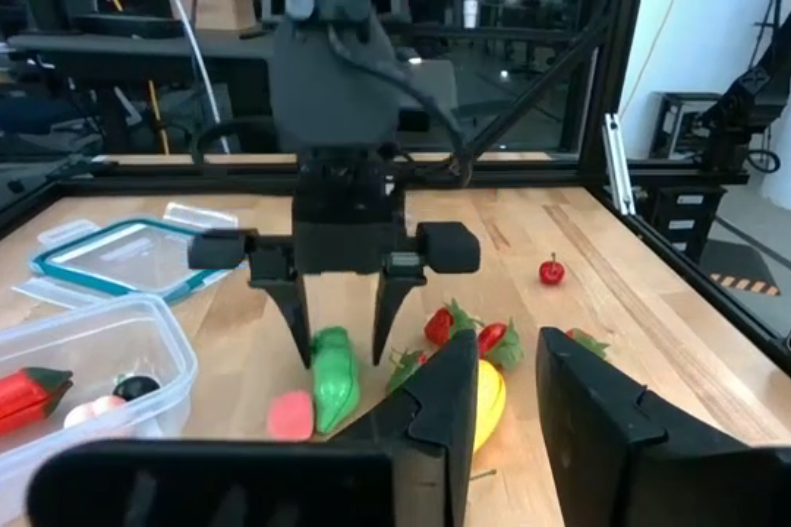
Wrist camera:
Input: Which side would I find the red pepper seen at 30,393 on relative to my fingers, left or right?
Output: The answer is left.
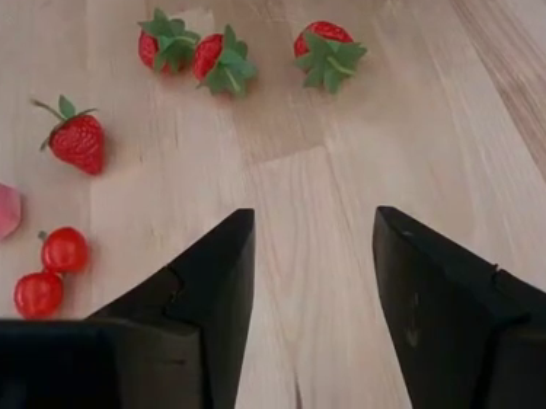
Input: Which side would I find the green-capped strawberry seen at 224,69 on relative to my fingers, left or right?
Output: The answer is left.
